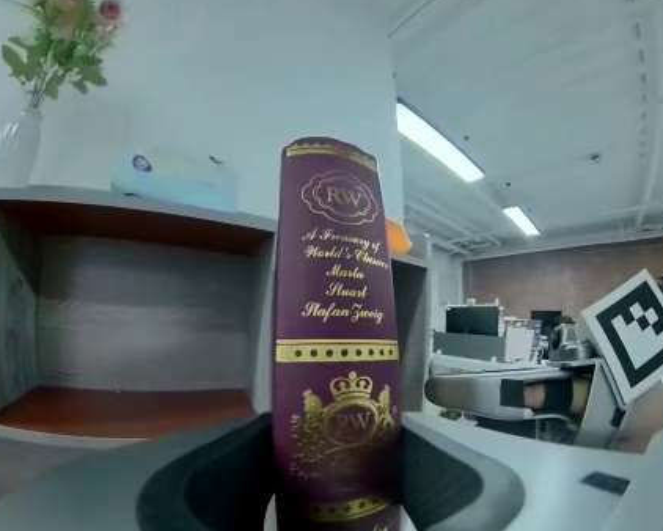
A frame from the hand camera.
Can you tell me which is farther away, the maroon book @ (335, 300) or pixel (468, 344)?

Pixel (468, 344).

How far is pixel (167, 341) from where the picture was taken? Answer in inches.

10.8 inches.

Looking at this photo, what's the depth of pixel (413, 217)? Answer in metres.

3.935 metres.

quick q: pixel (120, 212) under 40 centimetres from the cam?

Yes.

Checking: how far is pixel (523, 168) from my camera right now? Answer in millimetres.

2331 millimetres.

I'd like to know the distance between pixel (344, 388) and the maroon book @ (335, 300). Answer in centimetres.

3.1 centimetres.

